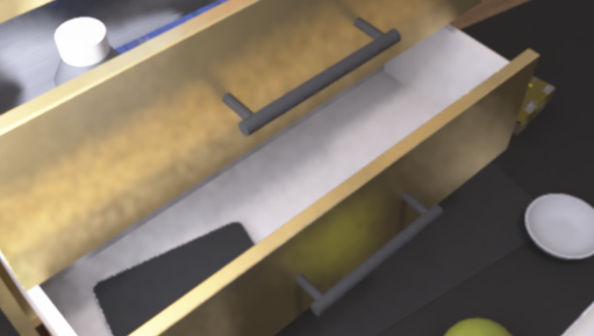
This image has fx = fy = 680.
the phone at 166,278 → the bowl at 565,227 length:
19.7 inches
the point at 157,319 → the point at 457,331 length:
13.7 inches
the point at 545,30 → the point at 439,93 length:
17.8 inches
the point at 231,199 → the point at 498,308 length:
13.2 inches
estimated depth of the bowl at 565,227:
32.4 inches
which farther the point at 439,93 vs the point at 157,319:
The point at 439,93
